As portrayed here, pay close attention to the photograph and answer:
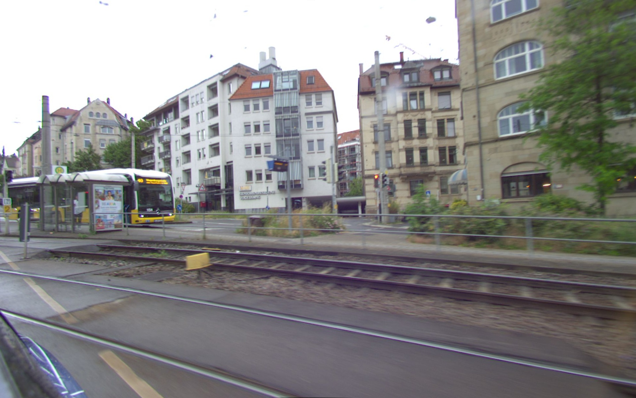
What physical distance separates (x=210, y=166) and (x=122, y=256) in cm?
3928

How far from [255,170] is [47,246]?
30499mm

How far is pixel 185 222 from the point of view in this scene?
2233 cm

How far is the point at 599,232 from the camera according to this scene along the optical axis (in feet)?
28.5

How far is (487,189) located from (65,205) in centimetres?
2374

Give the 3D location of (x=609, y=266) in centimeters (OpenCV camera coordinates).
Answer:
(621, 141, 694)

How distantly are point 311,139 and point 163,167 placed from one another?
32.4 metres

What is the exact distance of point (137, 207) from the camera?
17655 millimetres

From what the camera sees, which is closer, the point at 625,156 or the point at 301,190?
the point at 625,156

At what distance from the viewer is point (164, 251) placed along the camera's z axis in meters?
10.4

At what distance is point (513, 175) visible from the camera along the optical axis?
1898cm

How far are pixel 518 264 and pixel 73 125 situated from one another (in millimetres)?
85759

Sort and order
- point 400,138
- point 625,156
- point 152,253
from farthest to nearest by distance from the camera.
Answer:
point 400,138 → point 625,156 → point 152,253

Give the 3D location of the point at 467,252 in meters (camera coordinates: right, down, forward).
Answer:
(4.10, 1.42, 8.79)

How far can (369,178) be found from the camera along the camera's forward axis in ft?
130

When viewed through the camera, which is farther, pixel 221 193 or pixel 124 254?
pixel 221 193

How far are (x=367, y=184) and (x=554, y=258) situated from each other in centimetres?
3189

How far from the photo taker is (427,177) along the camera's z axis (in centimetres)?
3888

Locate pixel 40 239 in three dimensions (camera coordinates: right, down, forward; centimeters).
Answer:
(-1184, 176, 1435)

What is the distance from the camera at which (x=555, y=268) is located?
6.74 meters

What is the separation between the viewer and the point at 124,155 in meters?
68.7

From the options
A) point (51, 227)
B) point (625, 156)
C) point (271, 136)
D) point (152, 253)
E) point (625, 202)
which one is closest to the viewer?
point (152, 253)

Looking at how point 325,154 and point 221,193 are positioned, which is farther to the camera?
point 221,193
